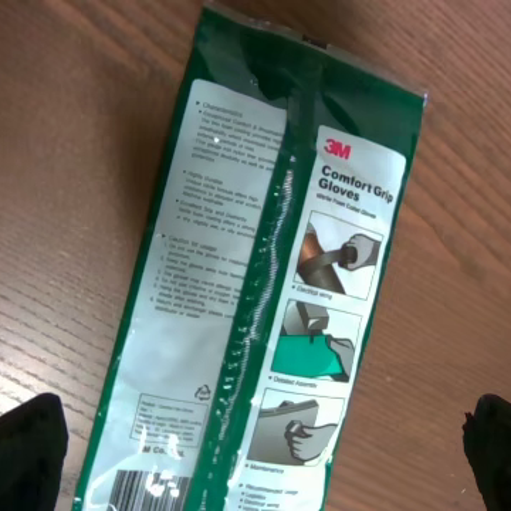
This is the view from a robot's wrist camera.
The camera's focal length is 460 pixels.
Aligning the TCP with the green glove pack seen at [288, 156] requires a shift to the right.
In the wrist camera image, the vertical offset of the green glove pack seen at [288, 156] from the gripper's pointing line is 0.013 m up.
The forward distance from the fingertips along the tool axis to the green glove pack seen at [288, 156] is 0.167 m.
